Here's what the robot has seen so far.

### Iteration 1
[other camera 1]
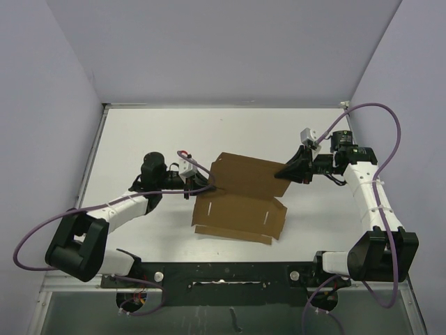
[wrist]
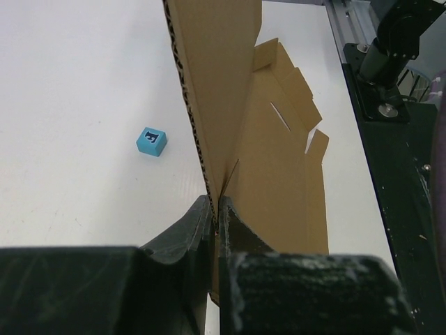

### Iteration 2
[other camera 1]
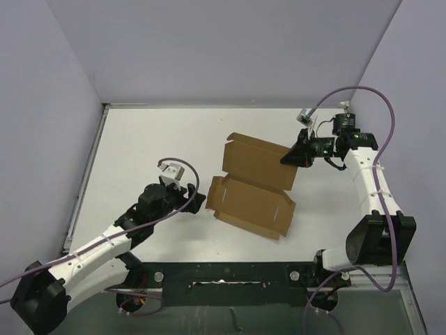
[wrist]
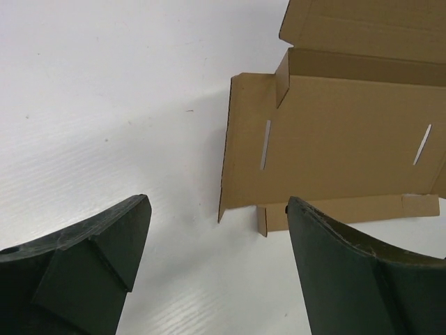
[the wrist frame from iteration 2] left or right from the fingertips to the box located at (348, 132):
right
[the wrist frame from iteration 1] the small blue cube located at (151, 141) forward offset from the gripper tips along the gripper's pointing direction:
16.6 centimeters
